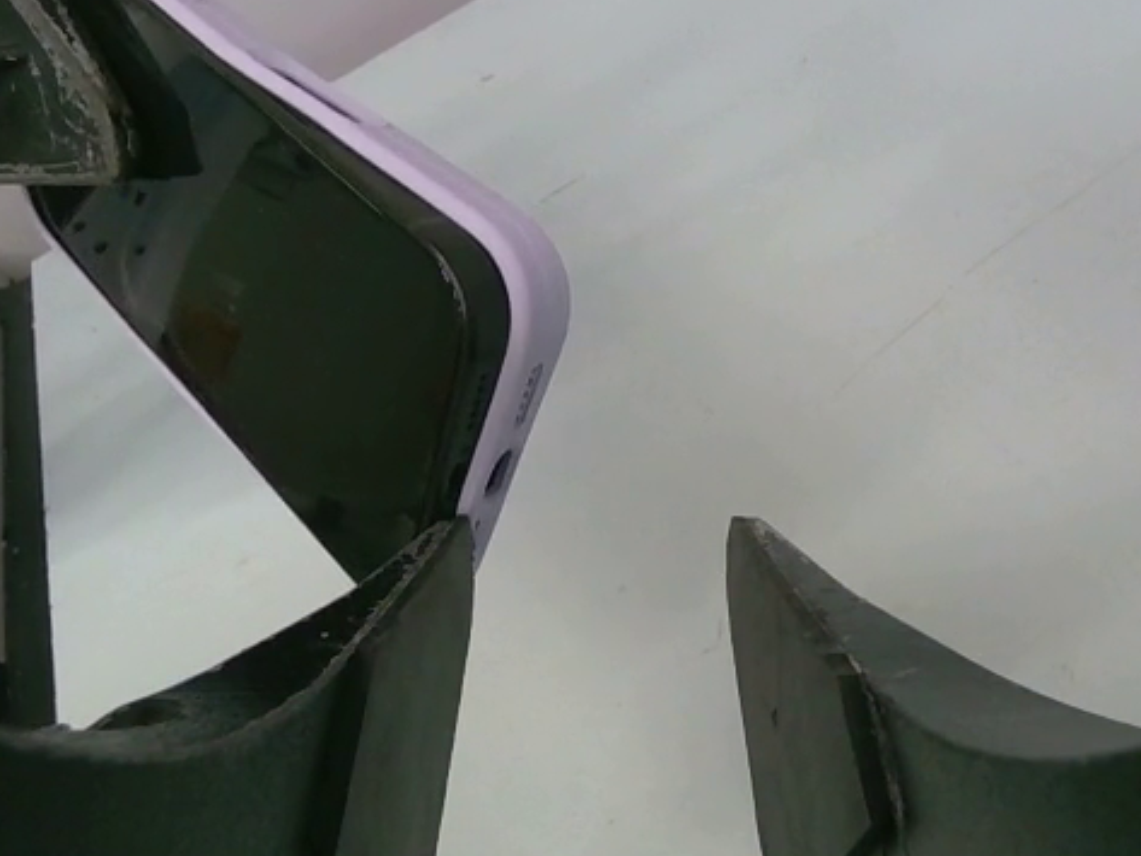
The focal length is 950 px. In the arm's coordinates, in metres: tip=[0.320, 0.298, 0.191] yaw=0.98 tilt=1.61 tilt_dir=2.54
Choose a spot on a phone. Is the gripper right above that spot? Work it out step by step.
Phone: at (358, 309)
Where the gripper would land: (594, 536)
Error right in the picture ≈ -0.019 m
Error up in the picture ≈ 0.011 m
Picture right, in the arm's axes = (cos(yaw), sin(yaw)) = (cos(0.98), sin(0.98)) = (0.557, 0.830)
Picture up, in the arm's axes = (-sin(yaw), cos(yaw)) = (-0.830, 0.557)
Move = error right × picture right + error up × picture up = -0.019 × (0.557, 0.830) + 0.011 × (-0.830, 0.557) = (-0.020, -0.010) m
Target = tip + move = (0.320, 0.298) + (-0.020, -0.010) = (0.300, 0.288) m
Distance to move = √((-0.020)² + (-0.010)²) = 0.022 m
Lined up (within 0.02 m)? 0.022 ≥ 0.02, so no
